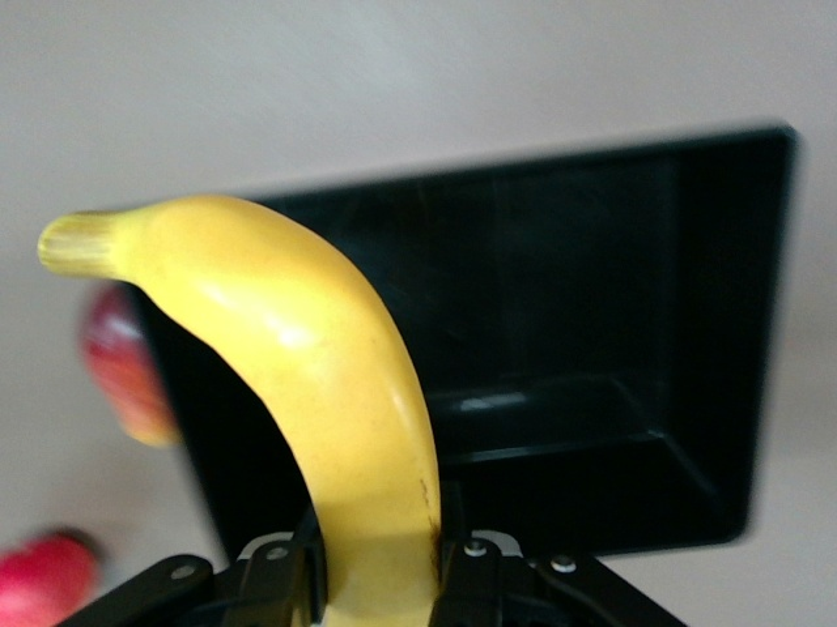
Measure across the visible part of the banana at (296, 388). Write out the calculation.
True span ≈ 11.5 cm
Edge pixels: (153, 206), (434, 564)
Span in pixels = √((434 − 153)² + (564 − 206)²) = 455 px
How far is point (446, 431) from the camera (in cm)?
38.6
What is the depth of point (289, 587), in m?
0.10
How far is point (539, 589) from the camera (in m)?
0.11
